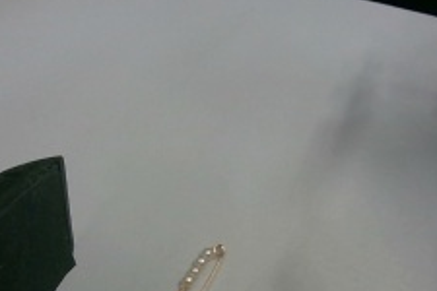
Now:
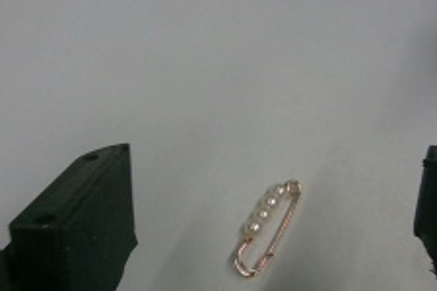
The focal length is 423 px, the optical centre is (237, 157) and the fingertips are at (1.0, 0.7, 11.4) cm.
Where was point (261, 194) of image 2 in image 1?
[194, 257]
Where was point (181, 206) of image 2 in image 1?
[122, 263]
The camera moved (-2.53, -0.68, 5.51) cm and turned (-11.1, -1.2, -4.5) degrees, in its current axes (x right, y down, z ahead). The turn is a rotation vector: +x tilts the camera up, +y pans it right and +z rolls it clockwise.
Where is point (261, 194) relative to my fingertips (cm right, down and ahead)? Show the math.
Match in image 1: (194, 257)
Lens distortion: small
Without the rotation = (194, 257) rotated by (11.1, 1.2, 4.5) degrees = (200, 170)
Parallax in x = 200 − 261 = -61 px
Pixels from centre = 200 − 237 = -37 px
Depth = (focal length × move right − pixels from centre × move ahead) ÷ parallax = (423 × (-2.53) − (-37) × 5.51) ÷ (-61) = (-1070.19 − (-203.87)) ÷ (-61) = -866.32 ÷ (-61) = 14.2 cm
Right of the camera = (x − centre x) × depth ÷ focal length = (261 − 237) × 14.2 ÷ 423 = 0.8 cm
Down from the camera = (y − centre y) × depth ÷ focal length = (194 − 157) × 14.2 ÷ 423 = 1.2 cm
From the fingertips = (right, down, depth) − fingertips = (0.8, 1.2, 14.2) − (1.0, 0.7, 11.4) = (-0.2, 0.5, 2.8) cm
Between the fingers? no
